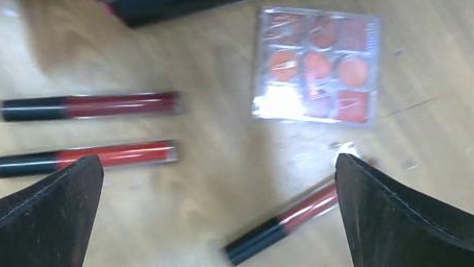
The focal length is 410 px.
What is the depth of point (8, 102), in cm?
23.3
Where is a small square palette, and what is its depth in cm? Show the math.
Pixel: (317, 74)
Edges: (257, 62), (377, 70)
Size in the image = √((377 - 257)² + (70 - 62)²) = 120 px
True size ≈ 7.2 cm
Depth = focal length · true size / size in the image = 410 · 7.2 / 120 = 24.6 cm
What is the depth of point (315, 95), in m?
0.245
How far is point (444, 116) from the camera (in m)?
0.248
